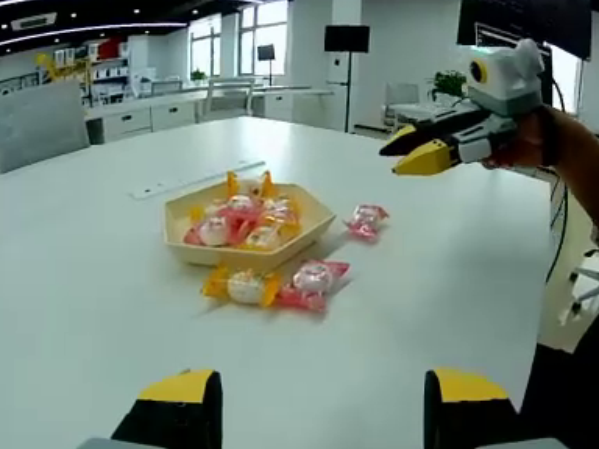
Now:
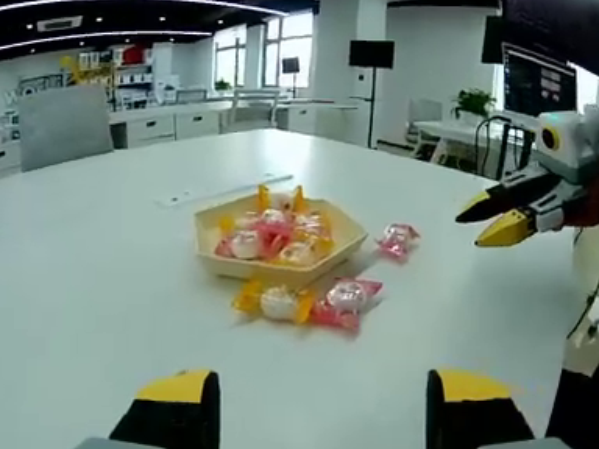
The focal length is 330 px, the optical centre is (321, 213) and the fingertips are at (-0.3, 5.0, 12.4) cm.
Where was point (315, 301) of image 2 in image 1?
[281, 284]
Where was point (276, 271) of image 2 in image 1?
[243, 256]
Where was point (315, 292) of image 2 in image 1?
[282, 275]
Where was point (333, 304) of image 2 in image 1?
[298, 286]
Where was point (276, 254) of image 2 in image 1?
[243, 240]
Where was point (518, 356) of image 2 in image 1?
[491, 334]
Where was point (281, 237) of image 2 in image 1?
[248, 223]
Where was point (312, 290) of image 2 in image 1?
[278, 273]
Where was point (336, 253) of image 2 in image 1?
[302, 235]
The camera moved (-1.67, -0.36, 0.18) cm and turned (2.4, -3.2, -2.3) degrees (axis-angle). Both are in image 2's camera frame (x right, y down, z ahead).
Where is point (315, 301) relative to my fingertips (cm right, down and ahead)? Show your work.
Same point in image 1: (281, 284)
Lens distortion: small
Corrected for the turn = (281, 284) rotated by (-2.4, 3.2, 2.3) degrees = (296, 297)
Parallax in x = 296 - 315 = -19 px
Pixels from centre = 296 - 321 = -25 px
Depth = (focal length × move right - pixels from centre × move ahead) / parallax = (330 × (-1.67) - (-25) × 0.18) / (-19) = (-551.1 - (-4.5)) / (-19) = -546.6 / (-19) = 28.8 cm
Right of the camera ≈ -0.5 cm
Down from the camera ≈ 7.9 cm
Offset = (right, down, depth) - fingertips = (-0.5, 7.9, 28.8) - (-0.3, 5.0, 12.4) = (-0.2, 2.9, 16.4) cm
Between the fingers? no
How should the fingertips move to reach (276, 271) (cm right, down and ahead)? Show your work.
Same point in image 1: (243, 256)
Lens distortion: too large to triangulate
Estimated depth ≈ 30.2 cm
Right of the camera = (x - centre x) × depth / focal length = (276 - 321) × 30.2 / 330 = -4.1 cm
Down from the camera = (y - centre y) × depth / focal length = (271 - 213) × 30.2 / 330 = 5.3 cm
Offset = (right, down, depth) - fingertips = (-4.1, 5.3, 30.2) - (-0.3, 5.0, 12.4) = (-3.8, 0.3, 17.8) cm
Between the fingers? no
